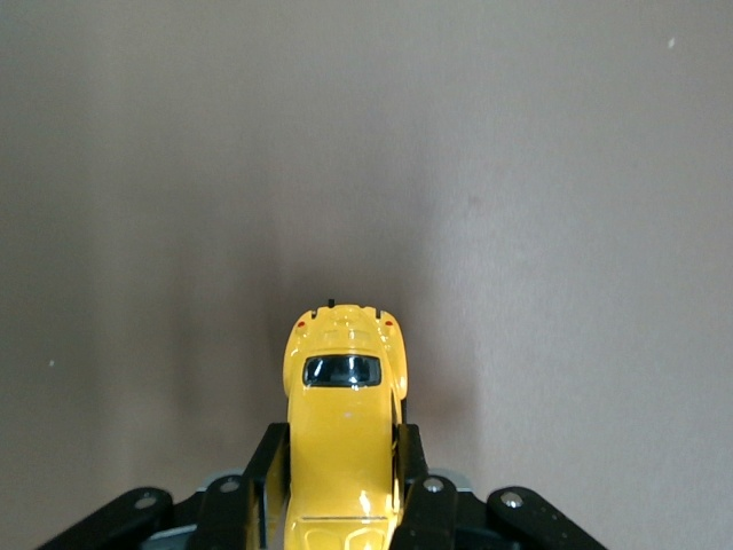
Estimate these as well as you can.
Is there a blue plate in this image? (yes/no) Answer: No.
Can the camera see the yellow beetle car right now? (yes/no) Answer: Yes.
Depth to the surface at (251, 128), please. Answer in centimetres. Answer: 18.0 cm.
